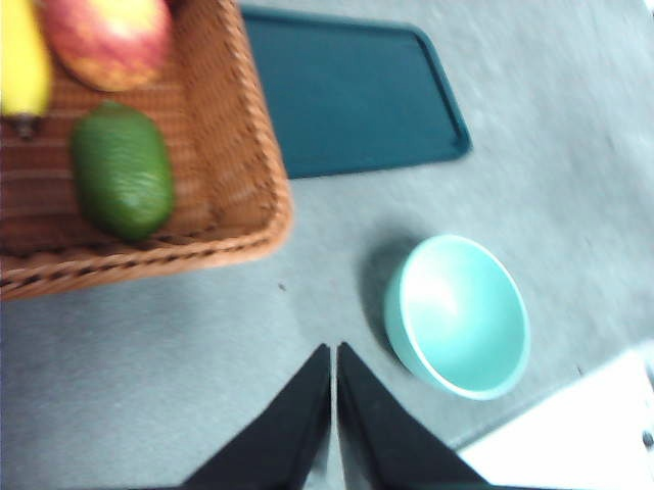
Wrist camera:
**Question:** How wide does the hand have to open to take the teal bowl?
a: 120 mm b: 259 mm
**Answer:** a

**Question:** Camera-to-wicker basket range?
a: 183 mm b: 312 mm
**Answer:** b

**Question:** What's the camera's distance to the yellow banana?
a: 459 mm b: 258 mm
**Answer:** b

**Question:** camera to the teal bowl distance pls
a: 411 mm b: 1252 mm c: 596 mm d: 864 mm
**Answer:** a

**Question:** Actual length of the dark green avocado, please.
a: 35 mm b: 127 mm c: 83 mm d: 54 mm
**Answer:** c

